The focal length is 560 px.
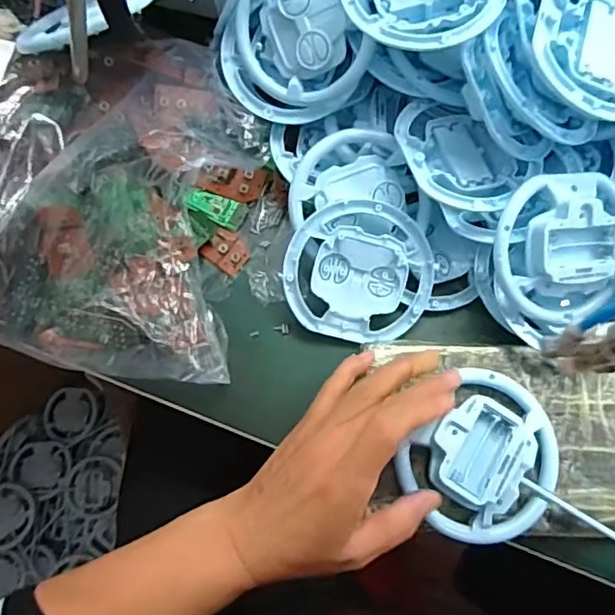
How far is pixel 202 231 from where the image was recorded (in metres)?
0.43

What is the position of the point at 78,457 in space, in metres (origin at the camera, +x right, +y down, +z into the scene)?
(-0.416, 0.273, 1.095)

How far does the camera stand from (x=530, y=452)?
0.35 m

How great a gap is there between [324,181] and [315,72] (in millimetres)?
79

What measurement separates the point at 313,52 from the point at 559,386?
0.954 ft

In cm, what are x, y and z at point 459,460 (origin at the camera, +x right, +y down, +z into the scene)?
(9.4, 9.4, 34.7)

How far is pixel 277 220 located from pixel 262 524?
224 mm

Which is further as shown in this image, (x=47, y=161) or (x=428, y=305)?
(x=428, y=305)

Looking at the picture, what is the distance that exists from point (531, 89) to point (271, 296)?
233 millimetres

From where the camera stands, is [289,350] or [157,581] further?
[289,350]

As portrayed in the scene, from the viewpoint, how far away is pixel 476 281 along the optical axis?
16.04 inches

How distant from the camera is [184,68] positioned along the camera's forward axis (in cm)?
43.3

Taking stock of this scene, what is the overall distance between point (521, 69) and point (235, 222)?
23.4 cm

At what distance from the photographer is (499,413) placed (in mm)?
351

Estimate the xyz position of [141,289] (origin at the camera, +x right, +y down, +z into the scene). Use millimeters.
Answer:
(-110, -13, 389)

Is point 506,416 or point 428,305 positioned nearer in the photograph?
point 506,416

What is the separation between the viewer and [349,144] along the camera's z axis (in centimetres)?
41.0

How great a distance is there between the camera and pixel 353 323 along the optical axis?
41.0 centimetres

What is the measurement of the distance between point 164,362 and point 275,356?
0.08m

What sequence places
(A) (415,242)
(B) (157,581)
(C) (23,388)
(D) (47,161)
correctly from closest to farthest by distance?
1. (B) (157,581)
2. (D) (47,161)
3. (A) (415,242)
4. (C) (23,388)

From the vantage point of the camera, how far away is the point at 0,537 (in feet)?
3.35

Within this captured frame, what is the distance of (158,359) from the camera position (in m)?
0.39

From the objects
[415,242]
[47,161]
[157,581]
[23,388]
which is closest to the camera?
[157,581]
